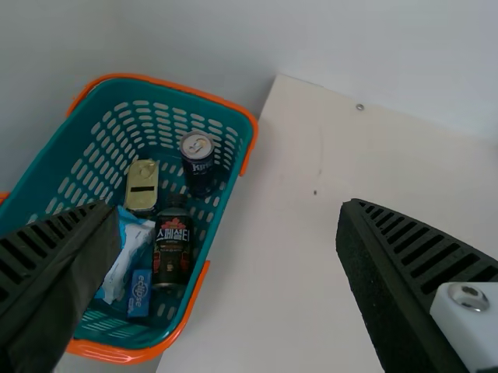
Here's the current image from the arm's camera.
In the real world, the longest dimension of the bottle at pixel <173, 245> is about 16.5 cm.
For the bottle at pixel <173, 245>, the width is 6.2 cm.
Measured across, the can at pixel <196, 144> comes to 5.0 cm.
